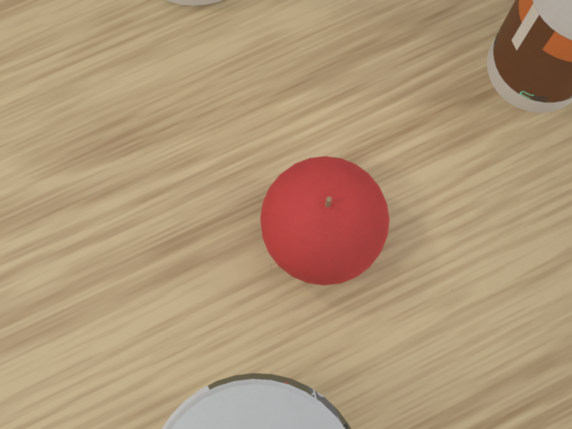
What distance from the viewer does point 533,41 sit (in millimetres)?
400

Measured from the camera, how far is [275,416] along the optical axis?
0.894 ft

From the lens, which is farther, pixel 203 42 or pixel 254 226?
pixel 203 42

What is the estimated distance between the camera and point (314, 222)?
1.252 feet

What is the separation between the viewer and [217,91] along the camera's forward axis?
463 mm

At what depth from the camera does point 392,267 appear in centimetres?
43.7

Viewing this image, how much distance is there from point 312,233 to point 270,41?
0.144 metres

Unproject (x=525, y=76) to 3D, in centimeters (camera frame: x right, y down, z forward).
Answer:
(12.8, -7.4, 42.8)

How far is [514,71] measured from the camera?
433 millimetres

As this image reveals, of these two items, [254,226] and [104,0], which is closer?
[254,226]

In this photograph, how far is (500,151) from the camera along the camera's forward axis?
17.89 inches

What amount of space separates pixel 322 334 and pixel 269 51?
0.548 feet

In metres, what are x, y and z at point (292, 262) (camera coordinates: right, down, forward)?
(0.003, 0.024, 0.392)

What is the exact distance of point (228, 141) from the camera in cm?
45.5

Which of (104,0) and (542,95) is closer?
(542,95)

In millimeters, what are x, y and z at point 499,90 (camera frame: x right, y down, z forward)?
(123, -71, 460)

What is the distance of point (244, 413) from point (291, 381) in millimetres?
28

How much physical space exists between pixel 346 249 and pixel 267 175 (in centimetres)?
8.6

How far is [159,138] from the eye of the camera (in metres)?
0.455

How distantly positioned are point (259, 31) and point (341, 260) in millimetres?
162

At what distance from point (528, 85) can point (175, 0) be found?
8.15 inches
